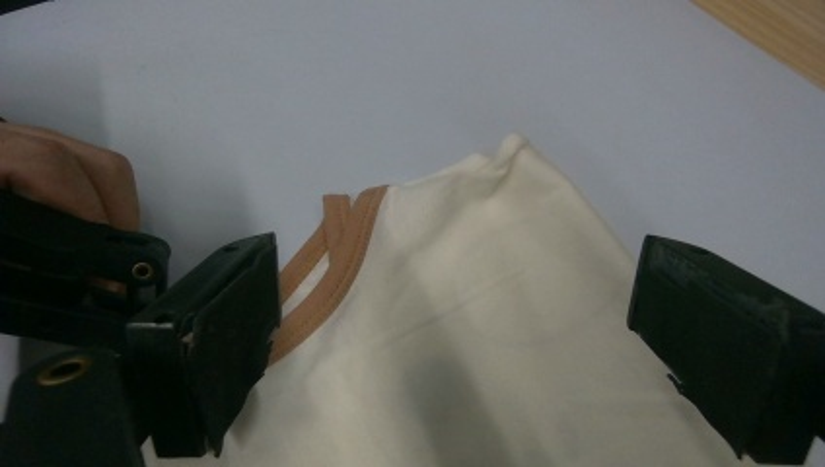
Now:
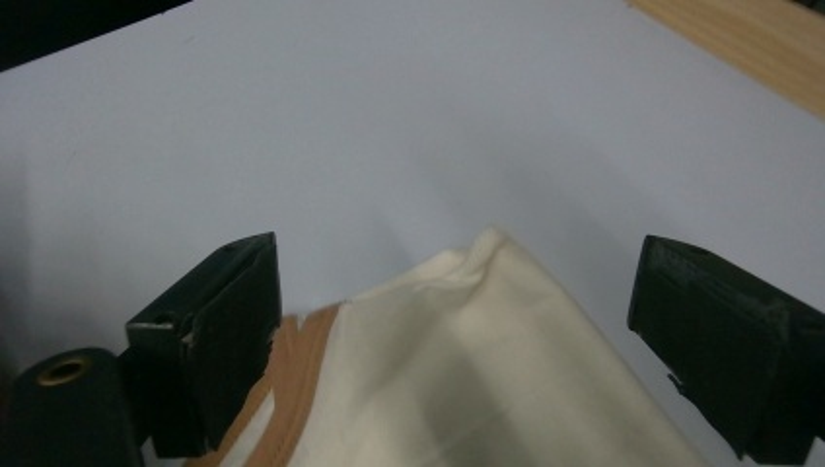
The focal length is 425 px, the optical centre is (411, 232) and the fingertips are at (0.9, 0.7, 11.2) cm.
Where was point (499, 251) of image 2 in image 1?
[520, 151]
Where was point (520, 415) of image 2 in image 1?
[531, 286]
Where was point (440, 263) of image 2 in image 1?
[470, 163]
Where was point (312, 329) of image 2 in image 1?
[364, 203]
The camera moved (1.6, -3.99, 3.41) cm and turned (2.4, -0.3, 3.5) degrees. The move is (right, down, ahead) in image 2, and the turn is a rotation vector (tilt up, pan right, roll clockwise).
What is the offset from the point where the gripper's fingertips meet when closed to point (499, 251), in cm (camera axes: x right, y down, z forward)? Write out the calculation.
Same point in image 1: (520, 151)
Lens distortion: small
Corrected for the turn = (520, 151) rotated by (-2.4, 0.3, -3.5) degrees = (517, 163)
Disparity in y = 163 − 251 = -88 px
Pixels from centre = 163 − 232 = -69 px
Depth = (focal length × move down − pixels from centre × move ahead) ÷ disparity = (425 × (-3.99) − (-69) × 3.41) ÷ (-88) = (-1695.75 − (-235.29)) ÷ (-88) = -1460.46 ÷ (-88) = 16.6 cm
Right of the camera = (x − centre x) × depth ÷ focal length = (499 − 411) × 16.6 ÷ 425 = 3.4 cm
Down from the camera = (y − centre y) × depth ÷ focal length = (251 − 232) × 16.6 ÷ 425 = 0.7 cm
From the fingertips = (right, down, depth) − fingertips = (3.4, 0.7, 16.6) − (0.9, 0.7, 11.2) = (2.5, 0.0, 5.4) cm
Between the fingers? no
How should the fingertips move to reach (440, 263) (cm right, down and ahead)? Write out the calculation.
Same point in image 1: (470, 163)
Lens distortion: small
Corrected for the turn = (470, 163) rotated by (-2.4, 0.3, -3.5) degrees = (468, 178)
Disparity in y = 178 − 263 = -85 px
Pixels from centre = 178 − 232 = -54 px
Depth = (focal length × move down − pixels from centre × move ahead) ÷ disparity = (425 × (-3.99) − (-54) × 3.41) ÷ (-85) = (-1695.75 − (-184.14)) ÷ (-85) = -1511.61 ÷ (-85) = 17.8 cm
Right of the camera = (x − centre x) × depth ÷ focal length = (440 − 411) × 17.8 ÷ 425 = 1.2 cm
Down from the camera = (y − centre y) × depth ÷ focal length = (263 − 232) × 17.8 ÷ 425 = 1.3 cm
From the fingertips = (right, down, depth) − fingertips = (1.2, 1.3, 17.8) − (0.9, 0.7, 11.2) = (0.3, 0.6, 6.6) cm
Between the fingers? no
